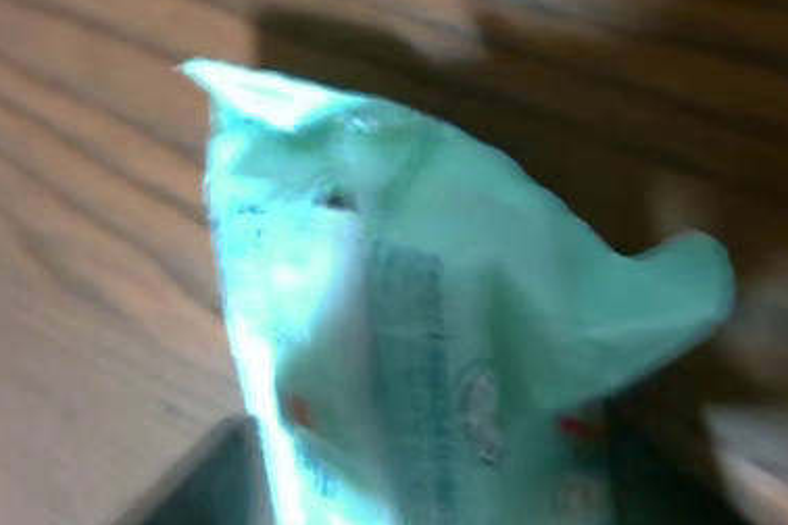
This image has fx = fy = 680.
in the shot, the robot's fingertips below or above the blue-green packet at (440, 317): below
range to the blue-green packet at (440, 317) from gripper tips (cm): 2.8
